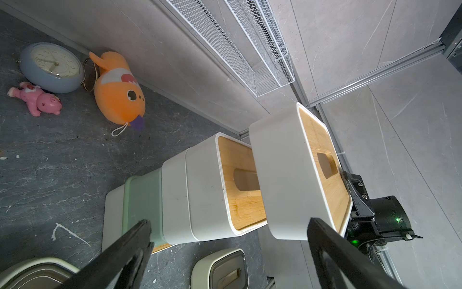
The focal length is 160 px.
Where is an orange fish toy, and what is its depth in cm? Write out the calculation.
Position in the image: (119, 92)
Edge pixels: (103, 53), (129, 125)
Span in the image = √((129 - 103)² + (125 - 53)²) = 77 px
Actual span ≈ 17.4 cm
Depth = focal length · actual span / span in the image = 160 · 17.4 / 77 = 36.2 cm
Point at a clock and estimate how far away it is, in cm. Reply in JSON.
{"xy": [51, 66], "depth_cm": 30.7}
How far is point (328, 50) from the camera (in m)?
0.590
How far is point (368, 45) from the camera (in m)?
0.606
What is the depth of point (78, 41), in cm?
41.9
